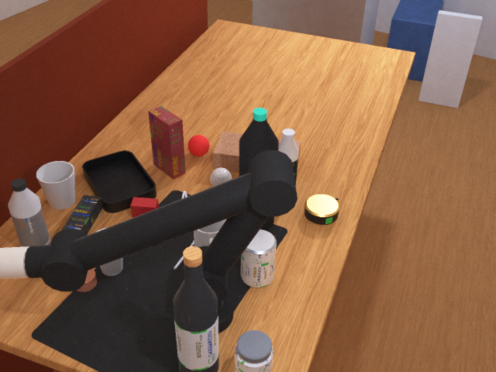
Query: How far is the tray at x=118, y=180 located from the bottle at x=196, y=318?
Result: 0.68 m.
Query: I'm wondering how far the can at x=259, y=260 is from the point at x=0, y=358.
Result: 0.88 m.
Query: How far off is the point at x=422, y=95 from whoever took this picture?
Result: 3.29 m.
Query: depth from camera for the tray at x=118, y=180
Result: 1.56 m.
